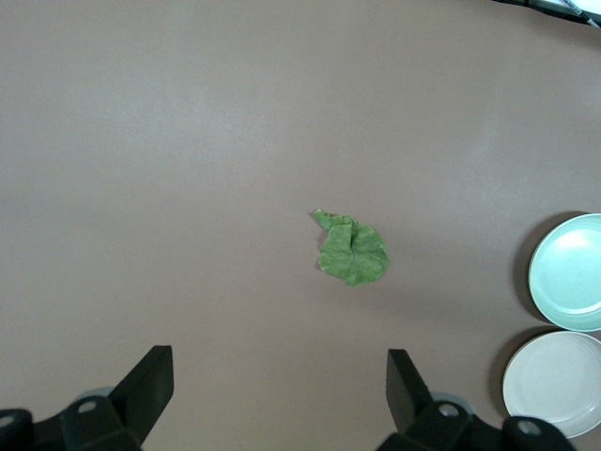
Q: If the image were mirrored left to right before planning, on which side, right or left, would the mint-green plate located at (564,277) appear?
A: left
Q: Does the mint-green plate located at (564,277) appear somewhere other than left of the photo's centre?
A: yes
